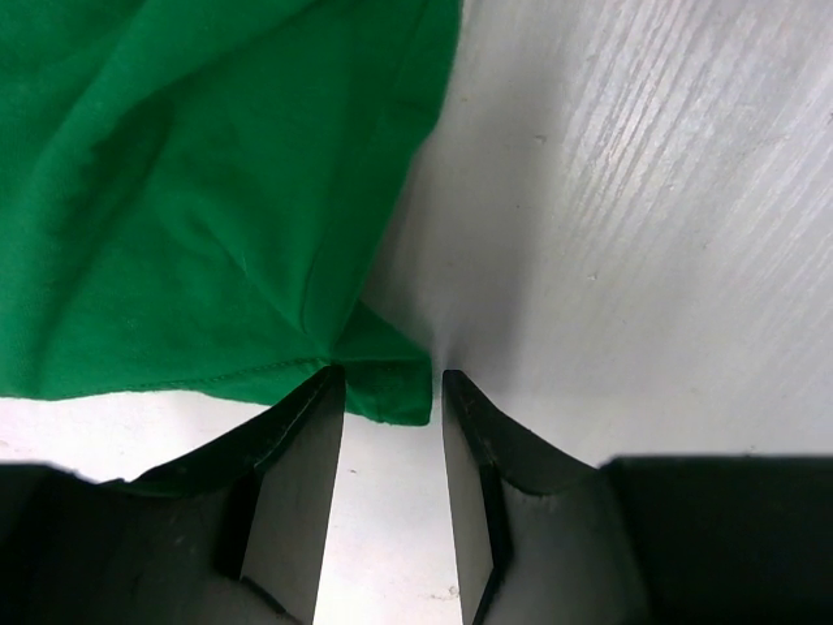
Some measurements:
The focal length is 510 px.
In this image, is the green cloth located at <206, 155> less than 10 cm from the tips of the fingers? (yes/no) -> yes
